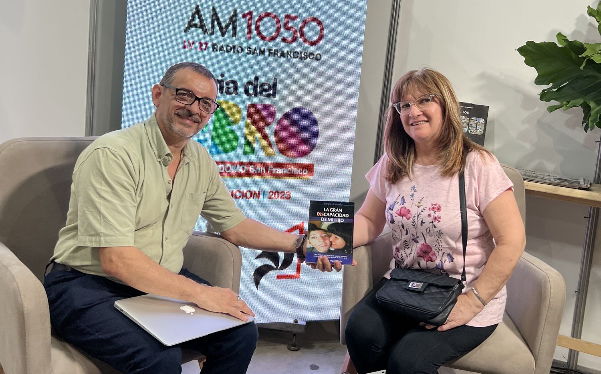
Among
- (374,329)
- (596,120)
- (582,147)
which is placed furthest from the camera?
(582,147)

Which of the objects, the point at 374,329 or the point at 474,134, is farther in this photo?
the point at 474,134

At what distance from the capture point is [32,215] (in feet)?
6.39

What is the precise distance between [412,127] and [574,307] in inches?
66.7

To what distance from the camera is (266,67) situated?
2.54 metres

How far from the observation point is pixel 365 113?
109 inches

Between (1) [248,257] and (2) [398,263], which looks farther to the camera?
(1) [248,257]

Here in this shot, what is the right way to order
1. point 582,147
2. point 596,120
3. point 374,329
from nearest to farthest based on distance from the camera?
point 374,329, point 596,120, point 582,147

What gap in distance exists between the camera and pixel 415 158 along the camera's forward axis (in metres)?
2.08

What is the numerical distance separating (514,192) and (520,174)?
0.35 feet

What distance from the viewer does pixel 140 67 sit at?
93.6 inches

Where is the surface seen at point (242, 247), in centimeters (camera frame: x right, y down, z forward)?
(-29, 30, 261)

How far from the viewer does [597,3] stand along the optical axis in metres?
2.72

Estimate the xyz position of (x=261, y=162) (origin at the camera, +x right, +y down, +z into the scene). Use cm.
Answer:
(-19, -12, 260)

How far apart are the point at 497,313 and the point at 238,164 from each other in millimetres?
1339

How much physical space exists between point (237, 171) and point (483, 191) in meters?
1.18

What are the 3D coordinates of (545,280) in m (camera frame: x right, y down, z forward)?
(0.87, 0.33, 1.87)

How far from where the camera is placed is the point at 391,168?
2102 millimetres

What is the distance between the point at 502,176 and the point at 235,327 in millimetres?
1089

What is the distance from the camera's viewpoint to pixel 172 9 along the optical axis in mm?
2365

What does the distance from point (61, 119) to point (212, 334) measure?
1.37m

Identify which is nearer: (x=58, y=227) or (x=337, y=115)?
(x=58, y=227)

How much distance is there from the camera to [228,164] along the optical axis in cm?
255
